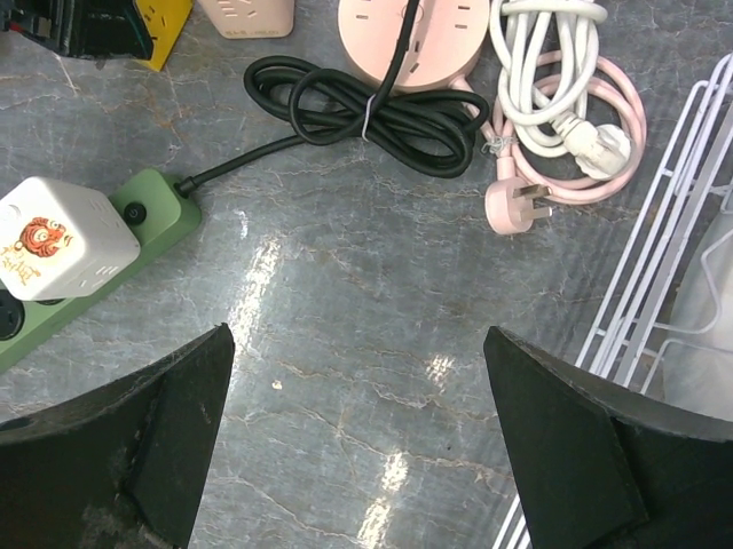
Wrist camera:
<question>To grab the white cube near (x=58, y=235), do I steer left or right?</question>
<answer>Easy: left.</answer>
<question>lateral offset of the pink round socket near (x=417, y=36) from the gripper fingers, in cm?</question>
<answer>Looks like 4 centimeters right.</answer>
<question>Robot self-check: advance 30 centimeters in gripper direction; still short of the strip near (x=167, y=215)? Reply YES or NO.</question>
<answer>NO</answer>
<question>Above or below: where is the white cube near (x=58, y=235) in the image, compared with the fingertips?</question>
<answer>The white cube near (x=58, y=235) appears above the fingertips in the image.</answer>
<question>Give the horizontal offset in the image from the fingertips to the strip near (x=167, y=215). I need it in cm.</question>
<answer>Should be 13 centimeters left.</answer>
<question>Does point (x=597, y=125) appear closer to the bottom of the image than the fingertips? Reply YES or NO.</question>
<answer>NO.</answer>
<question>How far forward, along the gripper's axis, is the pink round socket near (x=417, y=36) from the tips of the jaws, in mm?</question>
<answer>229 millimeters ahead.</answer>
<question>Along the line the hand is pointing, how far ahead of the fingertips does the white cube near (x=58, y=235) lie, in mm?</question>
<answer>The white cube near (x=58, y=235): 100 millimeters.</answer>
